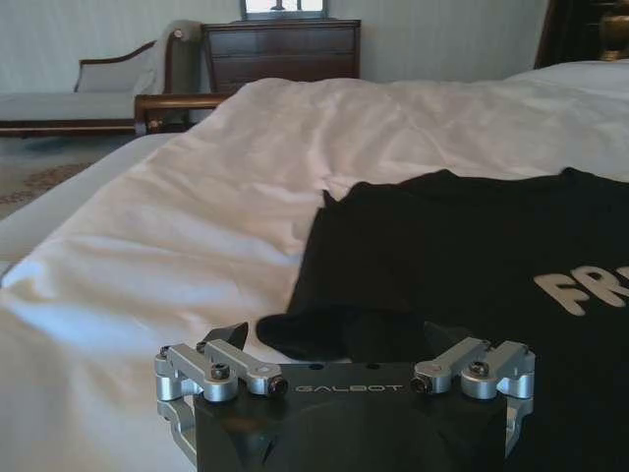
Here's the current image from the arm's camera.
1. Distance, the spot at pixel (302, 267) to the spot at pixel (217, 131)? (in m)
0.488
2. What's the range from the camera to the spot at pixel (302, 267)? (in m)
0.315
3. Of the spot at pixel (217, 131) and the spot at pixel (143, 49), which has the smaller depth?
spot at pixel (217, 131)
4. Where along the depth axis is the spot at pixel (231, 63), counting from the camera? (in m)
2.790
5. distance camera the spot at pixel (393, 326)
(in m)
0.268
